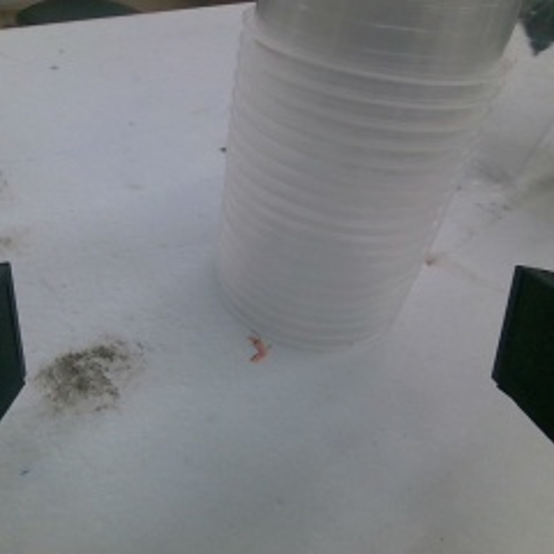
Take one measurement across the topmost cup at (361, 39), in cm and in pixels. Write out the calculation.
Physical size: about 5.5 cm
Opposite edges: (278, 39), (508, 39)
Size in the image = 508 - 278 = 230 px
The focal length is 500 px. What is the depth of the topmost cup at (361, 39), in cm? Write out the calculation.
Distance from the camera = focal length * physical size / size in the image = 500 * 5.5 / 230 = 12.0 cm
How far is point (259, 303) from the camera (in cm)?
16.6
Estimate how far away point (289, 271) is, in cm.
15.2
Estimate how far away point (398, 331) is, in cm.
17.8
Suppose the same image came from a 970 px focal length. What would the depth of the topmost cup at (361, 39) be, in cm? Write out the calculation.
Distance from the camera = focal length * physical size / size in the image = 970 * 5.5 / 230 = 23.2 cm
